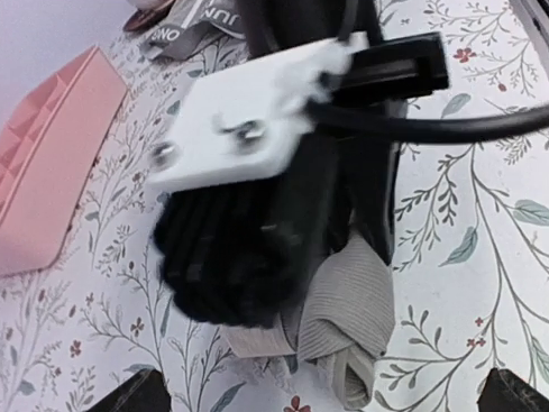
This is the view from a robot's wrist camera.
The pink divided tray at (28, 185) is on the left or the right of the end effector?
Left
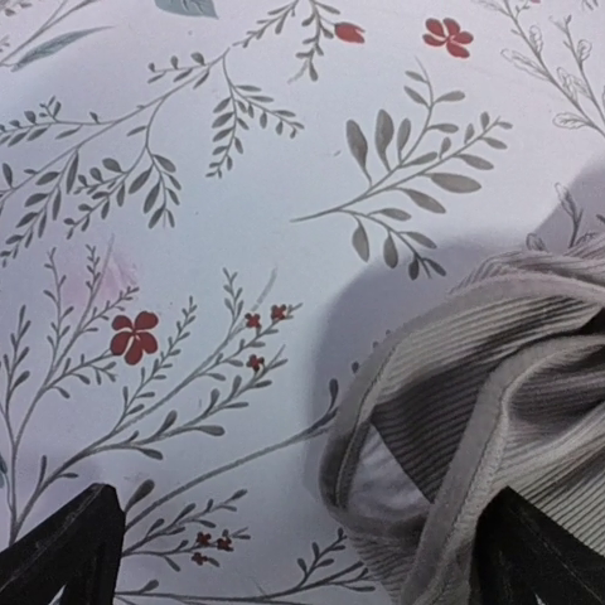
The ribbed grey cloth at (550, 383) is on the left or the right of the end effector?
Right
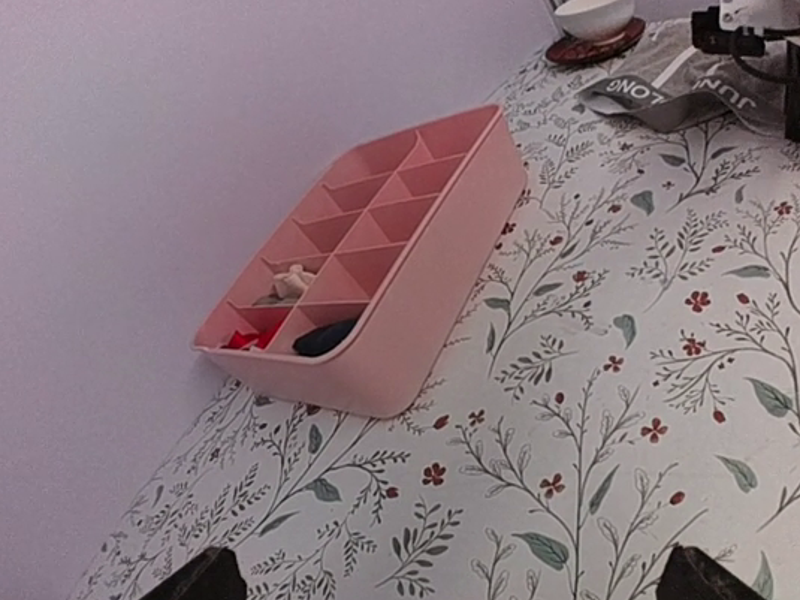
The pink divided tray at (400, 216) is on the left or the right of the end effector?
Left
